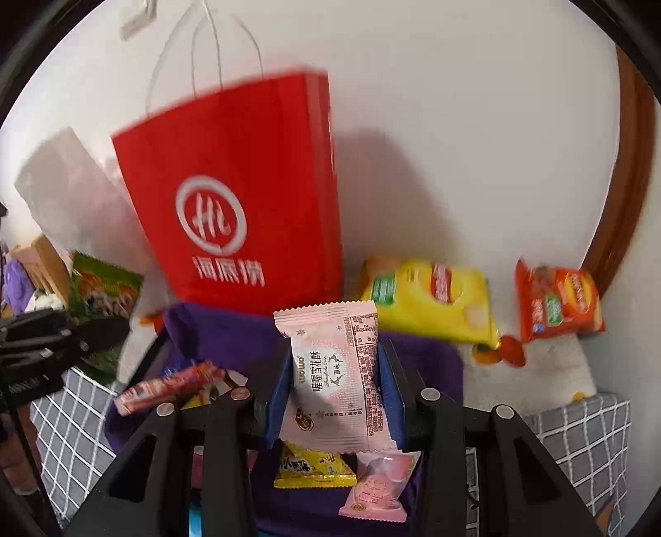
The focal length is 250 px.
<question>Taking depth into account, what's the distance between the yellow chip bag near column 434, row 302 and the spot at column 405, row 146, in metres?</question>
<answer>It's about 0.191 m.</answer>
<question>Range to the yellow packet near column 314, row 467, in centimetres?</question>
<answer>I'd estimate 15.5 cm.</answer>
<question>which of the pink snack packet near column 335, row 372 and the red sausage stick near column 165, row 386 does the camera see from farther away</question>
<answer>The farther one is the red sausage stick.</answer>
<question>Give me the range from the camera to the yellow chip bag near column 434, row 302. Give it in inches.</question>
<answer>Depth: 10.9 in.</answer>
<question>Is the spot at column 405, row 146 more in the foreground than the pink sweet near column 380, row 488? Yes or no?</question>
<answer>No</answer>
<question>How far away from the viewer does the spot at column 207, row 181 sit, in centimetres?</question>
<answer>Roughly 19.0 cm.</answer>
